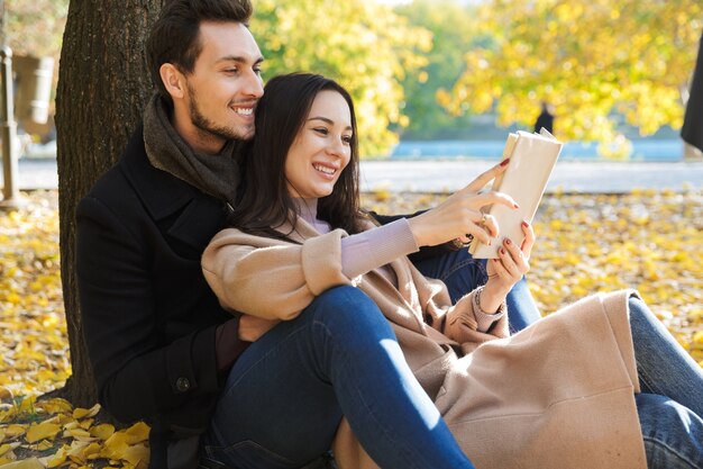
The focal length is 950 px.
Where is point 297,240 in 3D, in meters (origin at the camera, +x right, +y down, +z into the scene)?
(-0.15, 0.01, 2.54)

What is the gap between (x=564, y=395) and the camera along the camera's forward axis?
7.67 feet

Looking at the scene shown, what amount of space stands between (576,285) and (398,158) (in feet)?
45.0

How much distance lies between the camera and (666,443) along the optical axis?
2.22m

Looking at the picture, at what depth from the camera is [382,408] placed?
205 centimetres

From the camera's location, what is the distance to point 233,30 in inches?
105

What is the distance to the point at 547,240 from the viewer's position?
290 inches

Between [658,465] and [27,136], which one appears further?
[27,136]

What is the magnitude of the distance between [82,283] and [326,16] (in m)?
17.5

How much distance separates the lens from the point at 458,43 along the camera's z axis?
176ft

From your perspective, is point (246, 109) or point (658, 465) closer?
point (658, 465)

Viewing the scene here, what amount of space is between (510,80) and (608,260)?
906cm

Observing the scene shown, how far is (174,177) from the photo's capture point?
8.48 feet

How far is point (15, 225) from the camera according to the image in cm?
766

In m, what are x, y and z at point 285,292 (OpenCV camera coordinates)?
(-0.15, 0.14, 2.21)

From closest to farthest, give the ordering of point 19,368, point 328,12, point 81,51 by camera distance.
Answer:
point 81,51
point 19,368
point 328,12

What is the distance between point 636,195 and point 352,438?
768 centimetres

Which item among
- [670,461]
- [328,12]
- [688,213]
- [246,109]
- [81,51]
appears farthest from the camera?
[328,12]

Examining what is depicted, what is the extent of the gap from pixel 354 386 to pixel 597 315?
71cm

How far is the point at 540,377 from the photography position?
2.43 m

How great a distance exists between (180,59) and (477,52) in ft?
43.6

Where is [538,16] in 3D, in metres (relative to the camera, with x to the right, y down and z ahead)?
(2.76, -3.21, 14.07)

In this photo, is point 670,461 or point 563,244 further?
point 563,244
